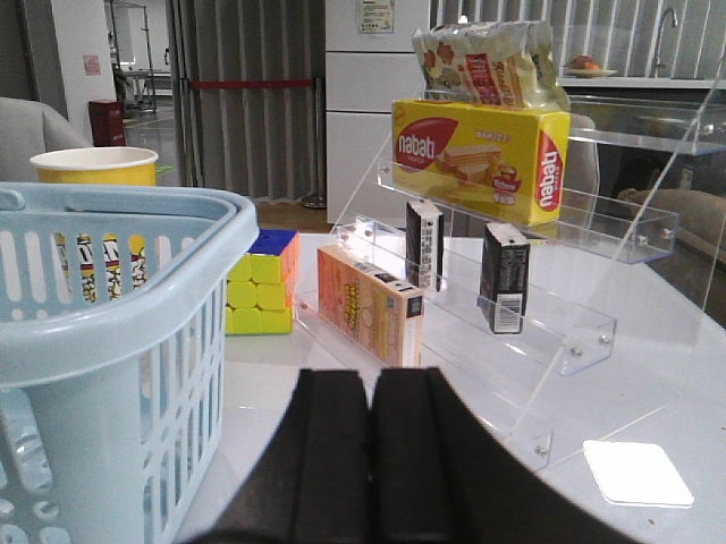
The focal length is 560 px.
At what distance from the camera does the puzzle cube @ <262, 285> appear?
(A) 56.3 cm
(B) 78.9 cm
A
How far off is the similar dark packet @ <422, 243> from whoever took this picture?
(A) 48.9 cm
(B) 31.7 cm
A
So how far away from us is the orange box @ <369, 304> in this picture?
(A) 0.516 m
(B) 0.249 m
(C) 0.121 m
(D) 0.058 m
A
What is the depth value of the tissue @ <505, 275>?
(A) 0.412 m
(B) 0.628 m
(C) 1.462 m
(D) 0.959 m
A
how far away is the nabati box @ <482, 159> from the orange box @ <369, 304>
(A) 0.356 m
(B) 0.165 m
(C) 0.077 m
B
